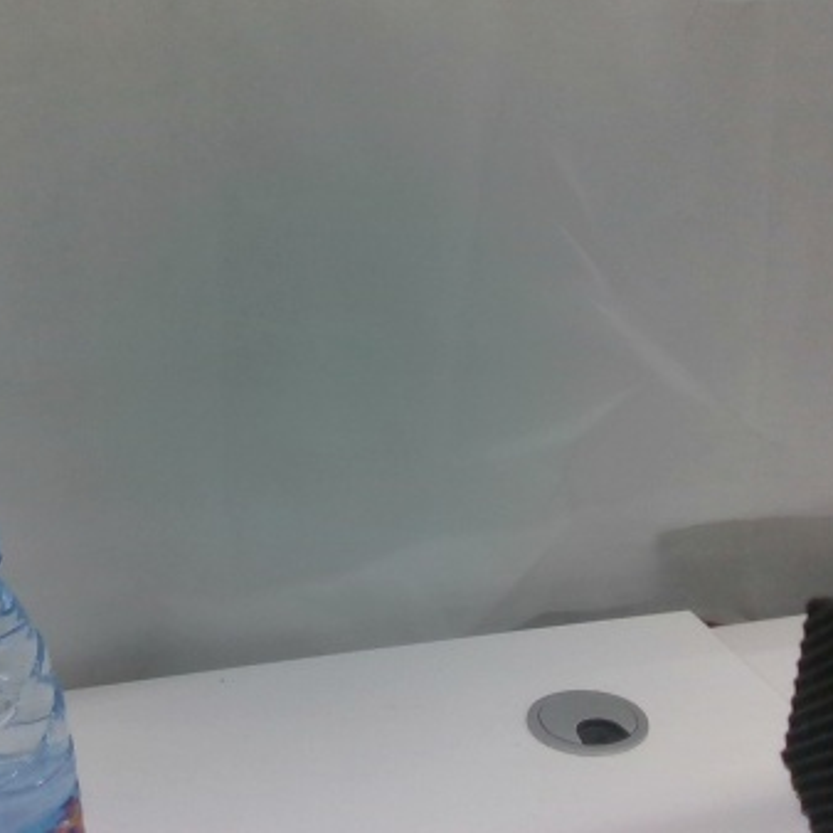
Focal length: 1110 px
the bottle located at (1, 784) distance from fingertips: 27.5 cm
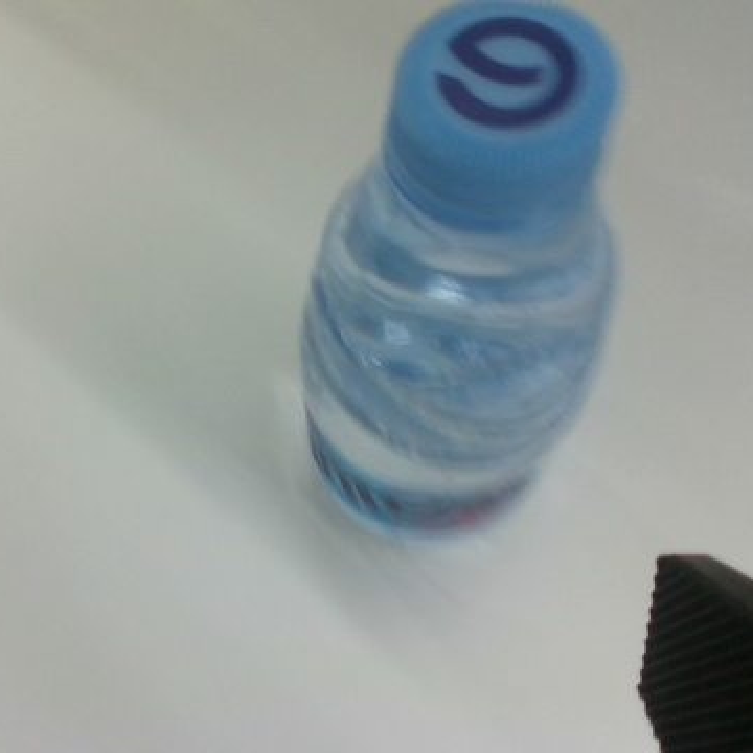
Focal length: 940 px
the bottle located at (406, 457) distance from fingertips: 11.2 cm
